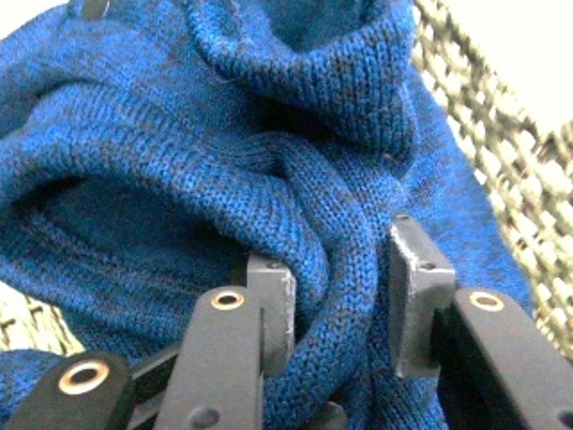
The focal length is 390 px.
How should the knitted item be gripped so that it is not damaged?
Grasp a thick fold gently and lift slowly to avoid snagging or stretching the knit.
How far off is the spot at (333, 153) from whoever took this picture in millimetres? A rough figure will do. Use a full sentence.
The spot at (333, 153) is at a depth of 95 mm.
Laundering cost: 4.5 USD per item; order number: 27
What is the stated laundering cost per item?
4.5 USD
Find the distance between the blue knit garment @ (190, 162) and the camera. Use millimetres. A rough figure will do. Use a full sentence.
The depth of the blue knit garment @ (190, 162) is 84 mm.
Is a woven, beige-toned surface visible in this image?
Yes, it is.
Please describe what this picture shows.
A gripper with dark arms and metallic fingertips is positioned around a fold of bunched blue knitted fabric, which lies on a coarse, beige woven surface.
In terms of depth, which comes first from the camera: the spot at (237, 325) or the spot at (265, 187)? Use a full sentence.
For the spot at (237, 325) versus the spot at (265, 187), closer to the camera is the spot at (237, 325).
